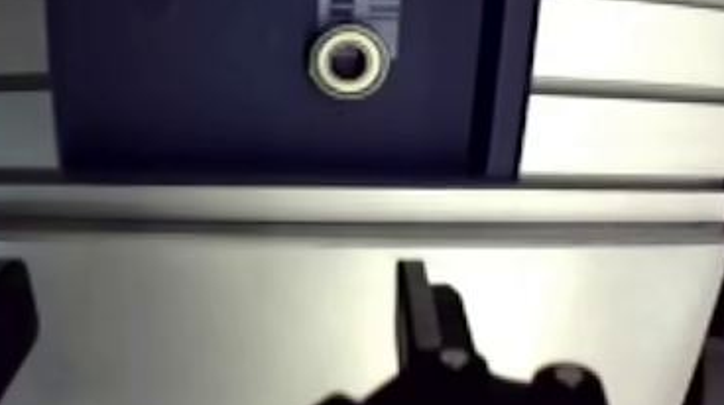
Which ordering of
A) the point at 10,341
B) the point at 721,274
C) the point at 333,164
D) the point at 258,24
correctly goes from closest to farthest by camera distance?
1. the point at 10,341
2. the point at 258,24
3. the point at 333,164
4. the point at 721,274

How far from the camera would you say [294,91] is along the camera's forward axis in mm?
339

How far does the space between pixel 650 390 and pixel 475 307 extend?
133 mm

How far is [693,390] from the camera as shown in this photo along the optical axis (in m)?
0.448

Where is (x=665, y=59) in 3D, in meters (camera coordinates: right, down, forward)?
(0.151, -0.070, 0.348)

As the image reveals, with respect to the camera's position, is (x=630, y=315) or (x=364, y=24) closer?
(x=364, y=24)

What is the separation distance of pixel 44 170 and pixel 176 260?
0.083 m

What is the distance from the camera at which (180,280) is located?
378 millimetres

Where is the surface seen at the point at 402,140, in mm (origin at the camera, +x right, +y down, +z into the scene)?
(19, -29, 352)

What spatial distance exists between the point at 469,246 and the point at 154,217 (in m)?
0.159

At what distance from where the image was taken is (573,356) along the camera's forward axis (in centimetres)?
41.0

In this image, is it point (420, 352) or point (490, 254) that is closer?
point (420, 352)

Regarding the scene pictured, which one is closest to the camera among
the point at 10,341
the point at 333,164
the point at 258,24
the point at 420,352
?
the point at 420,352

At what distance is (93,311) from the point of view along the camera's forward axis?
0.384 meters

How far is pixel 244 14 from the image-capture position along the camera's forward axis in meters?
0.323

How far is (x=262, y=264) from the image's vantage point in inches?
14.79

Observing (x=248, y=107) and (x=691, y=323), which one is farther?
(x=691, y=323)

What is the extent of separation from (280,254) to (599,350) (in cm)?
18.8

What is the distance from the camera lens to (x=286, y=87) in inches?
13.31

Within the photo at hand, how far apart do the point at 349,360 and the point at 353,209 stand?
8.8 centimetres

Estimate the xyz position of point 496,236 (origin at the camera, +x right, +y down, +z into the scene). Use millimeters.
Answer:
(68, 17, 378)

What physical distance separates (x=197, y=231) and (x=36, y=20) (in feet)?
0.430

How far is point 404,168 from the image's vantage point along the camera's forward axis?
35.7 centimetres
